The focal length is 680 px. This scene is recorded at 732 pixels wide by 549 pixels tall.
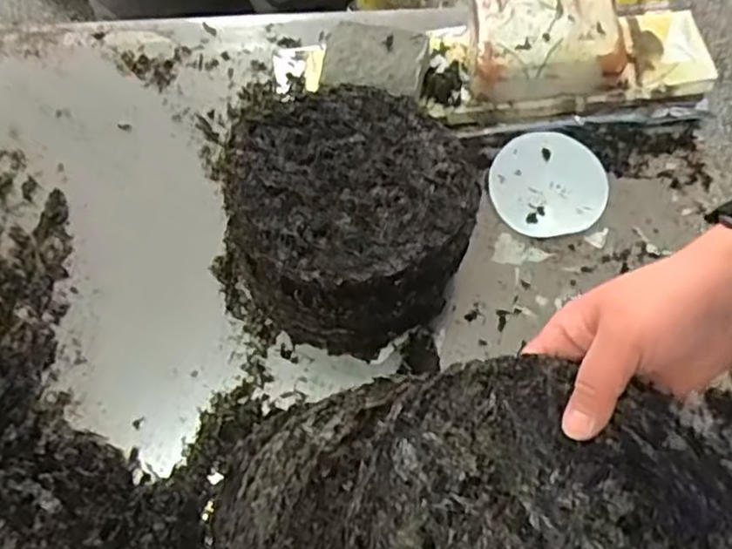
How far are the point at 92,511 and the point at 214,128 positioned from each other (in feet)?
1.309

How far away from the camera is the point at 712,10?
62.41 inches

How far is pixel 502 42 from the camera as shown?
2.148 ft

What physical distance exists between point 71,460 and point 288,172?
31.4cm

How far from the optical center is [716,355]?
0.364 metres

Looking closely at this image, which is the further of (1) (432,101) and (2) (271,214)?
(1) (432,101)

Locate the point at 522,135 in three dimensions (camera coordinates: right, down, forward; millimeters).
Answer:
(164, -146, 719)

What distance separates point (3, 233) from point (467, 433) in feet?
1.813

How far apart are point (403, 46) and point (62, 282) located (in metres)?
0.410

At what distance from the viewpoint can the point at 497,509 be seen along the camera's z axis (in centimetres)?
35.1

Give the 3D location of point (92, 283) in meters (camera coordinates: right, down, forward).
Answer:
(-0.271, 0.009, 0.680)

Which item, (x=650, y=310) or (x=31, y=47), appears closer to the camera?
(x=650, y=310)

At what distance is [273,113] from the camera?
569 mm

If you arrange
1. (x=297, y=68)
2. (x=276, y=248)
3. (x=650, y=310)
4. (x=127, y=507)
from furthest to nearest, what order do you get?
(x=297, y=68)
(x=127, y=507)
(x=276, y=248)
(x=650, y=310)

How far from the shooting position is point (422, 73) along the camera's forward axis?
2.220ft

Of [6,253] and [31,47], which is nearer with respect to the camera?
[6,253]

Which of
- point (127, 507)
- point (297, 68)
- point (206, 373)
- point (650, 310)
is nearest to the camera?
point (650, 310)

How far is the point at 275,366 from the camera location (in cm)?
64.3

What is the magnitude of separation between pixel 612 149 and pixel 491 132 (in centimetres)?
13.0

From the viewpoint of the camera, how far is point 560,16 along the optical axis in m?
0.661

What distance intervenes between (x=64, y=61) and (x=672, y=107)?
26.03 inches

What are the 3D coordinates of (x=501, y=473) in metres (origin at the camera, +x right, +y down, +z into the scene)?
(0.070, 0.103, 0.356)

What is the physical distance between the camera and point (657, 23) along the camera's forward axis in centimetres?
72.0
